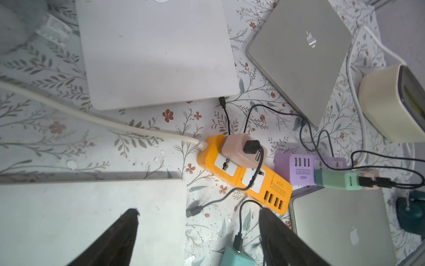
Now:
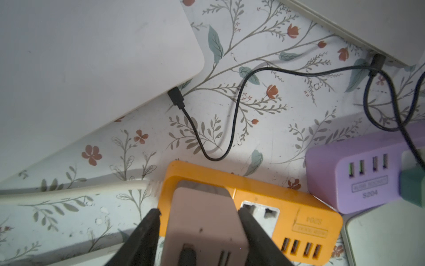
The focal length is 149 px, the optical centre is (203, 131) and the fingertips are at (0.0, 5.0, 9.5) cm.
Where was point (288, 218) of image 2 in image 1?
[269, 178]
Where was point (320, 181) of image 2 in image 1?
[282, 169]
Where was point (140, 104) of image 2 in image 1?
[206, 97]
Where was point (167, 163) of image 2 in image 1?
[207, 135]
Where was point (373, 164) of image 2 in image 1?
[304, 162]
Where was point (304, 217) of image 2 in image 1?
[276, 180]
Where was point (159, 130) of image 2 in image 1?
[207, 116]
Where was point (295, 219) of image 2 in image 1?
[272, 180]
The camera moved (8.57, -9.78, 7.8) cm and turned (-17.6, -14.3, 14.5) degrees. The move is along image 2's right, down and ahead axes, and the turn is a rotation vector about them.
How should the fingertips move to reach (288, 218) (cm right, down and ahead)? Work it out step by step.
Same point in image 1: (269, 178)
Lens distortion: small
Without the rotation = (269, 178) rotated by (17.6, 14.3, -14.5) degrees = (322, 110)
Disparity in y = 110 - 218 = -108 px
Pixels from centre = 110 - 131 = -21 px
Depth = (focal length * move down - pixels from centre * move ahead) / disparity = (149 * (-9.78) - (-21) * 7.8) / (-108) = (-1457.22 - (-163.8)) / (-108) = -1293.42 / (-108) = 12.0 cm
Right of the camera ≈ 6.9 cm
Down from the camera ≈ 6.5 cm
Offset = (right, down, depth) - fingertips = (6.9, 6.5, 12.0) - (0.0, 5.0, 9.5) = (6.9, 1.5, 2.5) cm
Is that point where the fingertips would close? no
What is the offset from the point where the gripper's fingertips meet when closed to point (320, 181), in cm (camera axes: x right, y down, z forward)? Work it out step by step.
Same point in image 1: (282, 169)
Lens distortion: small
Without the rotation = (282, 169) rotated by (17.6, 14.3, -14.5) degrees = (339, 95)
Disparity in y = 95 - 181 = -86 px
Pixels from centre = 95 - 131 = -36 px
Depth = (focal length * move down - pixels from centre * move ahead) / disparity = (149 * (-9.78) - (-36) * 7.8) / (-86) = (-1457.22 - (-280.8)) / (-86) = -1176.42 / (-86) = 13.7 cm
Right of the camera ≈ 10.9 cm
Down from the camera ≈ 4.3 cm
Offset = (right, down, depth) - fingertips = (10.9, 4.3, 13.7) - (0.0, 5.0, 9.5) = (10.9, -0.7, 4.2) cm
Is that point where the fingertips would close? no
